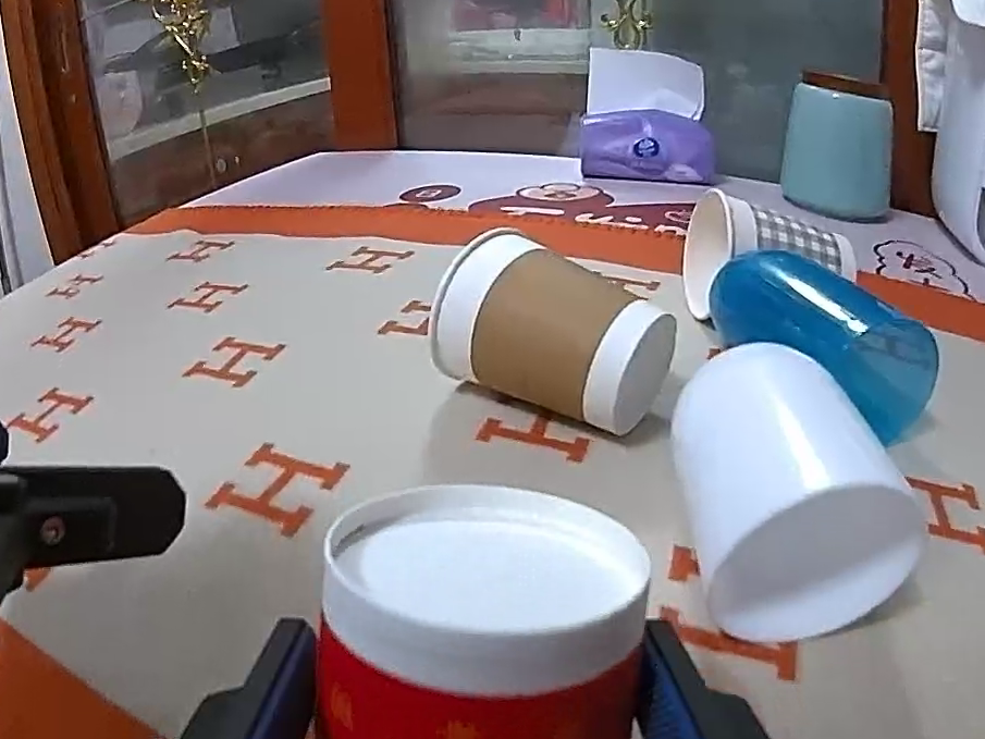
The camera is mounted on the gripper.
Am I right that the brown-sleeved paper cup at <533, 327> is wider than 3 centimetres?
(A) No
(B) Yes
(B) Yes
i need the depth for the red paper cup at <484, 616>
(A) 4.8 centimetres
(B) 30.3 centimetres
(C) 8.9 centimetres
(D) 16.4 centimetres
(C) 8.9 centimetres
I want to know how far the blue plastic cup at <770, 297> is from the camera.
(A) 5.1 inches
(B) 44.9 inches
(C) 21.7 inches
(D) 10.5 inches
(D) 10.5 inches
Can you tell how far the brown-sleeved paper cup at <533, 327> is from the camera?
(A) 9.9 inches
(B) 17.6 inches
(A) 9.9 inches
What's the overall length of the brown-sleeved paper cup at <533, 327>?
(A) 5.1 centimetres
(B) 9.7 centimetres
(B) 9.7 centimetres
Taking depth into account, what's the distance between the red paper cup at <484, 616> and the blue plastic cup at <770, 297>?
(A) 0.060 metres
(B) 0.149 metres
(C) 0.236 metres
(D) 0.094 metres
(C) 0.236 metres
